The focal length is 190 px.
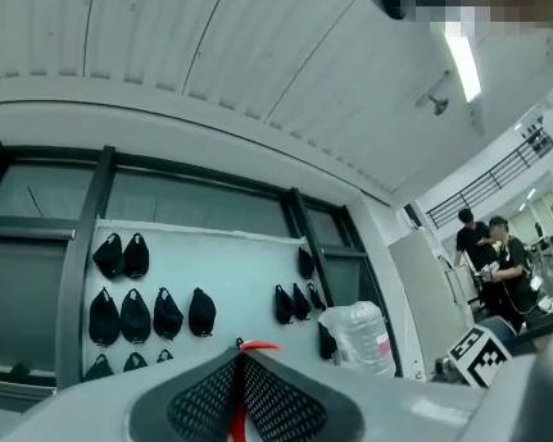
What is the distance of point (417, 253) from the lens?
185.2 cm

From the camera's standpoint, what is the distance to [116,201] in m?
1.073

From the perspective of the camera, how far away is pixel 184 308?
2.957 ft

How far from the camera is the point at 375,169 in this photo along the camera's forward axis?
2.711m

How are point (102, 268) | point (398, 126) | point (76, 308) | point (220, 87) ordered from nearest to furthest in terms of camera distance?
point (76, 308) < point (102, 268) < point (220, 87) < point (398, 126)

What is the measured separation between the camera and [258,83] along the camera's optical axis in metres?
1.391

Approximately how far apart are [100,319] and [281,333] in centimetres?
107.1

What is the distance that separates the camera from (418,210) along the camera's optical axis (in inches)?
262.27

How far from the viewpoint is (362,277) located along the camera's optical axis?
86.28 inches

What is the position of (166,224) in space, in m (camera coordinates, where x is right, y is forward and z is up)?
(-0.700, 1.112, -0.010)

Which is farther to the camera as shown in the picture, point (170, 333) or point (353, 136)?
point (353, 136)

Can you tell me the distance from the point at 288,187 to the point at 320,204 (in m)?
0.594

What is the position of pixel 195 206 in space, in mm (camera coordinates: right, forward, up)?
(-631, 1444, 124)

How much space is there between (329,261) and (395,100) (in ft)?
5.964

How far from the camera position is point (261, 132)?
165.0cm

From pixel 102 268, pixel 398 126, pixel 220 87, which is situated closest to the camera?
pixel 102 268

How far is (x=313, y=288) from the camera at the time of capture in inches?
60.54

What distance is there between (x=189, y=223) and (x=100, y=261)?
2.253 ft

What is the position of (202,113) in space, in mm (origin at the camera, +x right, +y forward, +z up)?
(-526, 1322, 831)

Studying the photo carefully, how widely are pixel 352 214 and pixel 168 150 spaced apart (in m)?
2.268

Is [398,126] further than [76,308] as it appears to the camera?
Yes

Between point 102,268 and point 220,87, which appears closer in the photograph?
point 102,268

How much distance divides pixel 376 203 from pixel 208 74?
2669mm
